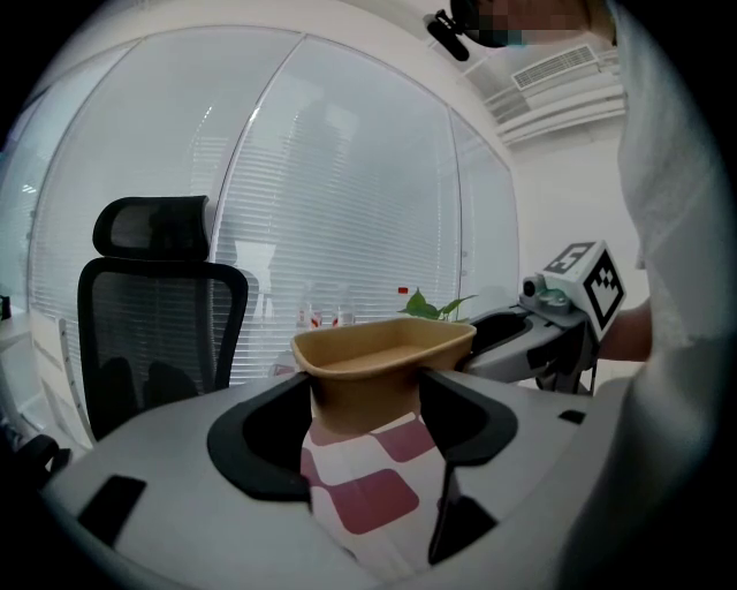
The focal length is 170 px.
Operator: Compared with pixel (396, 416), is the container @ (387, 346) farther from the camera? True or false?
Robot: True.
Operator: What distance is pixel (375, 331) from the camera at?
Robot: 161 millimeters.
Operator: Depth reading at pixel (316, 437)?
Robot: 201 millimeters.
Operator: Estimate how far the container @ (387, 346) lies from pixel (396, 416) in the physical scene.
Robot: 74 millimeters.
